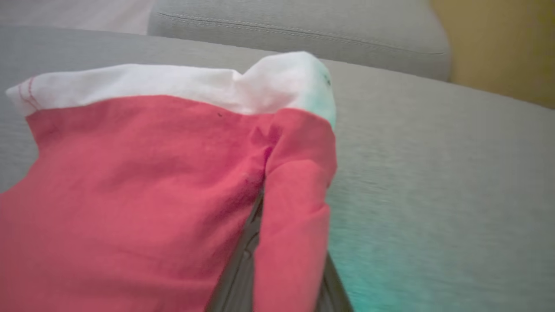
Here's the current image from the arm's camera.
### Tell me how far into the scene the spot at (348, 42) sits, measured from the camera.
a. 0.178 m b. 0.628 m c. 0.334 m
c. 0.334 m

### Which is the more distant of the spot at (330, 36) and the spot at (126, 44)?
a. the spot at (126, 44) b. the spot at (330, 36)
b. the spot at (330, 36)

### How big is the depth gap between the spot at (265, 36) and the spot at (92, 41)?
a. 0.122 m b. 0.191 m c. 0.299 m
a. 0.122 m

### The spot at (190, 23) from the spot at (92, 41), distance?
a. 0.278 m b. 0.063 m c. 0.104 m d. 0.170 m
d. 0.170 m

